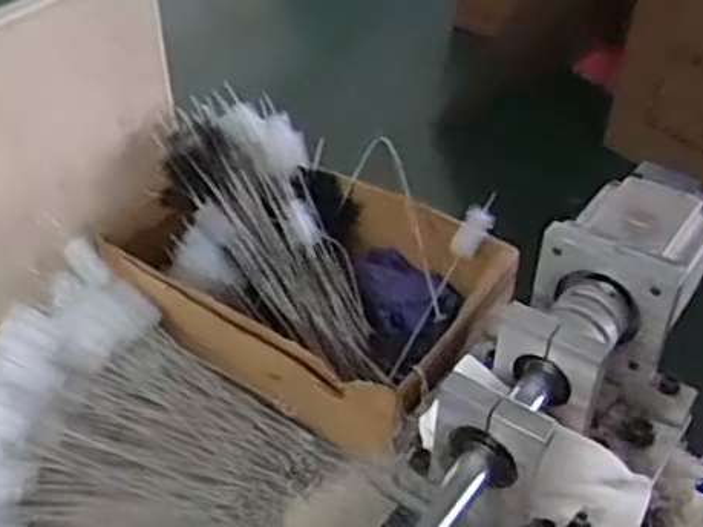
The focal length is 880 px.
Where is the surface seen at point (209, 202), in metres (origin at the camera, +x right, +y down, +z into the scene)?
(-0.113, -0.048, 0.701)

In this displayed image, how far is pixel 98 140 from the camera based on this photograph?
677 mm

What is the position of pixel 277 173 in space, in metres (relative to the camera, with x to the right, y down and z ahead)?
(-0.061, -0.074, 0.732)

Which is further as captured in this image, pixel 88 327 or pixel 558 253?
pixel 88 327

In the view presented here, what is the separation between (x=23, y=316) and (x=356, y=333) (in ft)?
0.791

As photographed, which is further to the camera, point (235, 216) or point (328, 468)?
point (235, 216)

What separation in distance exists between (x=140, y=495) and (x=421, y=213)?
1.010ft

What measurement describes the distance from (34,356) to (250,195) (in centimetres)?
21.1

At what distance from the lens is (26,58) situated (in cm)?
61.0

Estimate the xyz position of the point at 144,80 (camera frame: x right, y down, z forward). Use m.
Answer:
(-0.161, -0.143, 0.687)

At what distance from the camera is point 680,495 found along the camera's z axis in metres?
0.595

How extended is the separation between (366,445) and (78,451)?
19.3cm

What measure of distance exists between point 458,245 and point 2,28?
364 mm

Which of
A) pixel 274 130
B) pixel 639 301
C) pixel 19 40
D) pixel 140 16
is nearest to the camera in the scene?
pixel 639 301

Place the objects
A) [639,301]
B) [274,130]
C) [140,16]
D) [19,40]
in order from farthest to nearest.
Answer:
1. [274,130]
2. [140,16]
3. [19,40]
4. [639,301]

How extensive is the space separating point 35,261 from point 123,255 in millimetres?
63

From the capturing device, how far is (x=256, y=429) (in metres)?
0.627

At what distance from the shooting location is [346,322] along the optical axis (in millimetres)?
680

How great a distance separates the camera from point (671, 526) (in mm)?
590

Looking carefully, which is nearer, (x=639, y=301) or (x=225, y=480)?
(x=639, y=301)

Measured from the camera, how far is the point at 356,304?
0.693 m

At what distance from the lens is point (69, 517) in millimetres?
561

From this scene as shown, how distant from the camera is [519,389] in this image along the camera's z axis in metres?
0.516
